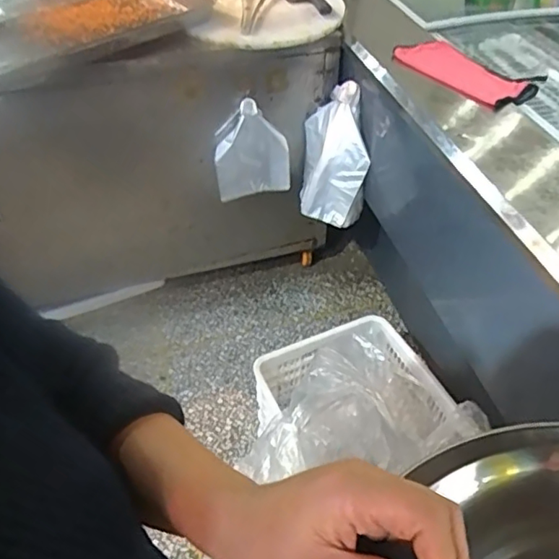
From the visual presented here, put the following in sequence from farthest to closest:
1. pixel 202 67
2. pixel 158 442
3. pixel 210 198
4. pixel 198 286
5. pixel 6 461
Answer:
pixel 198 286 → pixel 210 198 → pixel 202 67 → pixel 158 442 → pixel 6 461

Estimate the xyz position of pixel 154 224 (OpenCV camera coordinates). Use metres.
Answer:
(-0.362, -0.158, 1.612)

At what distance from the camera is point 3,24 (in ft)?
4.495

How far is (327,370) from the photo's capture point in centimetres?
118.8

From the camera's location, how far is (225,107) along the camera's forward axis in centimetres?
139.3

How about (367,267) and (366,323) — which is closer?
(366,323)

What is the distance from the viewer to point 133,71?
1.363 meters

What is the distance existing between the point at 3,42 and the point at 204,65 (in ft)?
1.499

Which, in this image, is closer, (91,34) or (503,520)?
(503,520)

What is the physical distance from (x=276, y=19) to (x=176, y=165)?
0.446 meters

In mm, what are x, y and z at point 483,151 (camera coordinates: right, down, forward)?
(372, -234, 1012)

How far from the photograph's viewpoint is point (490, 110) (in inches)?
42.81

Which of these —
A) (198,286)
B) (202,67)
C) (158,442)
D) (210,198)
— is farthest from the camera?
(198,286)

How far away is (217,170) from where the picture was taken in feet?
4.859

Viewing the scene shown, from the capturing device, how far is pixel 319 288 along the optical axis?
6.300ft

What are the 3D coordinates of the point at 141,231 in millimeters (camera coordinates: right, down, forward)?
(-403, -141, 1628)

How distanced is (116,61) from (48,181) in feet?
1.374

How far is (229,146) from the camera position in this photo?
1449 mm

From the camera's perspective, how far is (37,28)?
1.390 meters

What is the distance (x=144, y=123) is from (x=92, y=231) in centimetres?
38.6

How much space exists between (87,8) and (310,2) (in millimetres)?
591

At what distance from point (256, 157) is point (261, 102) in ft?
0.478

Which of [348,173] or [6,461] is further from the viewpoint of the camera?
[348,173]
